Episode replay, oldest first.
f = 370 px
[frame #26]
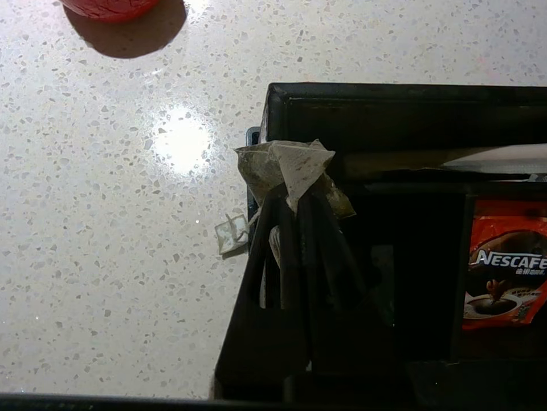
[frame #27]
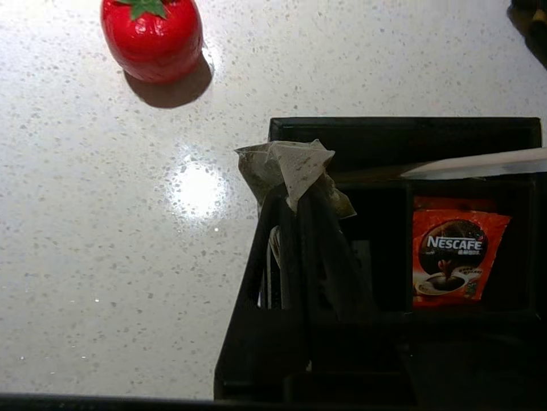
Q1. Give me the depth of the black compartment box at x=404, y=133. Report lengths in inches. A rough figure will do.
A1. around 9in

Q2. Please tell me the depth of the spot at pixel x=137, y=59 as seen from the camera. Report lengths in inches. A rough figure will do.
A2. around 10in

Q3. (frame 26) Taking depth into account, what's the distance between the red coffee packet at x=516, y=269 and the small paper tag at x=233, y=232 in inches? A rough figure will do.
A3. around 6in

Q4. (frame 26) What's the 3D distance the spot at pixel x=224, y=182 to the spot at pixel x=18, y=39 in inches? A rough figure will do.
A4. around 6in

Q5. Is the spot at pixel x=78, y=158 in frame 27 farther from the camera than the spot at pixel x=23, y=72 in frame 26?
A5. yes

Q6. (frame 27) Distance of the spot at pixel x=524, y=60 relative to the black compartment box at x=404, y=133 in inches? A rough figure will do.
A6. around 8in

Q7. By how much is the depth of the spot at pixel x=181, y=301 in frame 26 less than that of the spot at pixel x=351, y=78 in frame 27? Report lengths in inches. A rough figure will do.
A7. 4in

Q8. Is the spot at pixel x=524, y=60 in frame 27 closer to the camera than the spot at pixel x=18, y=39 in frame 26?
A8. no

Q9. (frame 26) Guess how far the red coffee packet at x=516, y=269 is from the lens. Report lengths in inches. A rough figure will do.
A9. around 7in

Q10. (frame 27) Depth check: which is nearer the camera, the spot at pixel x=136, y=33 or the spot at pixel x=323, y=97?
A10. the spot at pixel x=136, y=33

